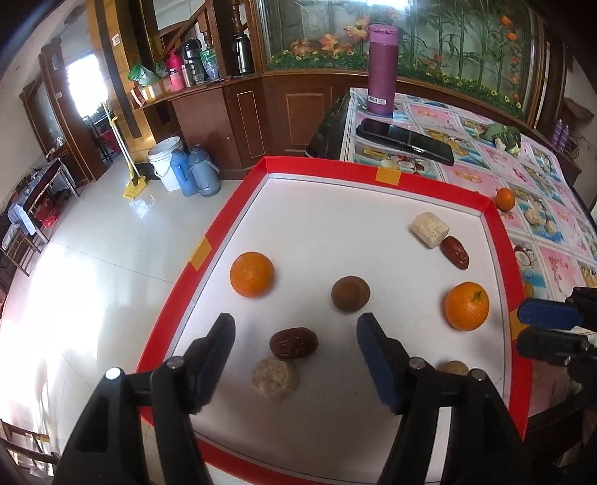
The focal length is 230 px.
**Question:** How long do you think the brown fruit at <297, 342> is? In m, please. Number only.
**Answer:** 0.029

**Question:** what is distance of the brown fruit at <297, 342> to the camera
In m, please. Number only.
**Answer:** 0.126

